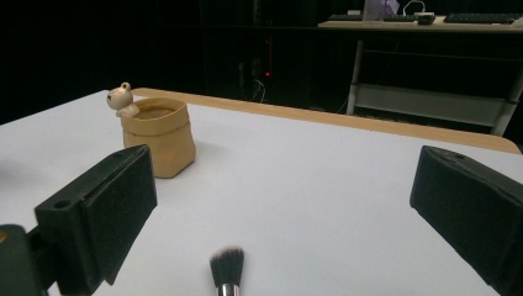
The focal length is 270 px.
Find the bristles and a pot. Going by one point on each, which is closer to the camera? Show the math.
Bristles: at (227, 265), depth ≈ 20.4 cm
Pot: at (159, 139), depth ≈ 29.1 cm
Depths: 20.4 < 29.1
Closer to the camera: bristles
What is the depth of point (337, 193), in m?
0.282
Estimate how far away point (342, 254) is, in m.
0.215
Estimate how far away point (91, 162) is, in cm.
35.7
